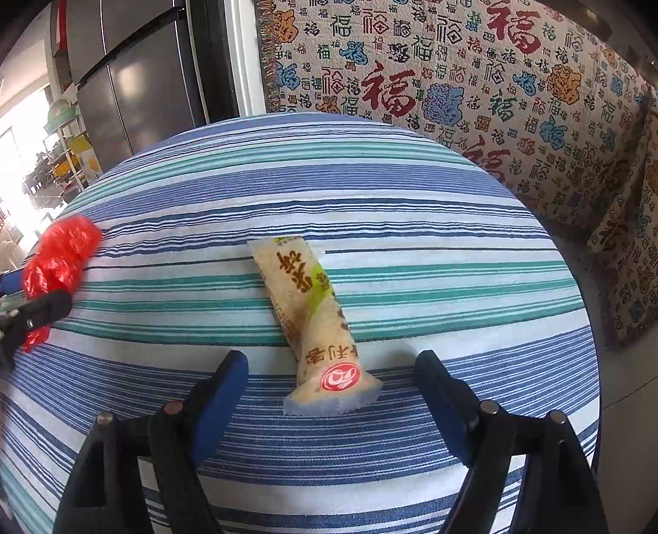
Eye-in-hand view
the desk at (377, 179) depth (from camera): 21 centimeters
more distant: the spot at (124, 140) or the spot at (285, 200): the spot at (124, 140)
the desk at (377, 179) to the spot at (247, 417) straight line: 20 centimeters
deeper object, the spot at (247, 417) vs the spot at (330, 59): the spot at (330, 59)
